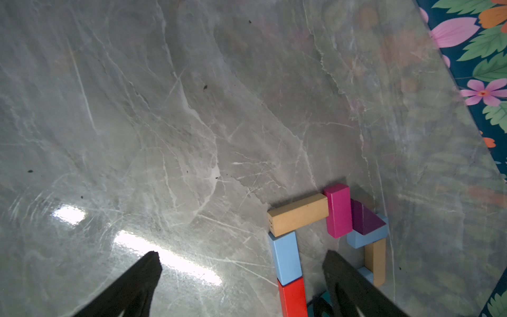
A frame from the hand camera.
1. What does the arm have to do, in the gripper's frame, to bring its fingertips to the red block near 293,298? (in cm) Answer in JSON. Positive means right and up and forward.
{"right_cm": 5.8, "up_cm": -16.1, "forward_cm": 6.3}
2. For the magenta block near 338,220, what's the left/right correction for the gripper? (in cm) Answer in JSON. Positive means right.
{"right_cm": 11.7}
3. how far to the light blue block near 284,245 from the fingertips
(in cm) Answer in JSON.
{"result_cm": 12.6}
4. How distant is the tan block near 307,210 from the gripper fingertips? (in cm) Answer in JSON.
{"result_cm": 13.5}
